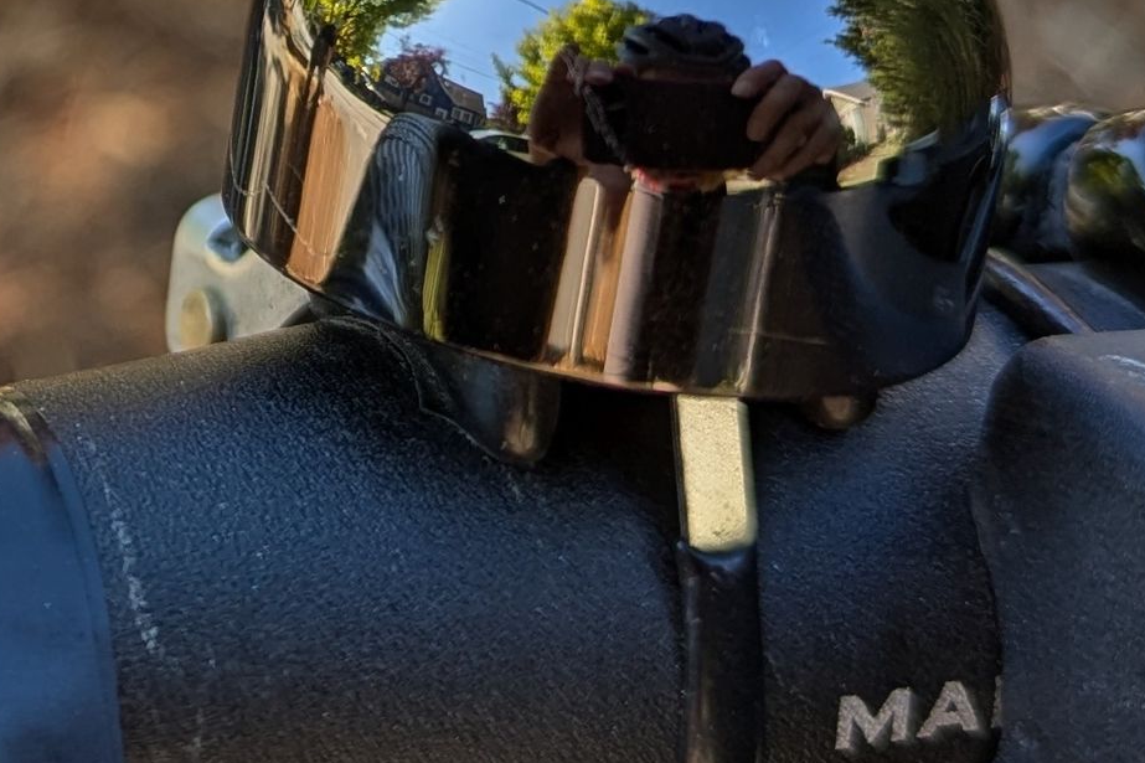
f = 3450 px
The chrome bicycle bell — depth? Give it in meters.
0.243 metres
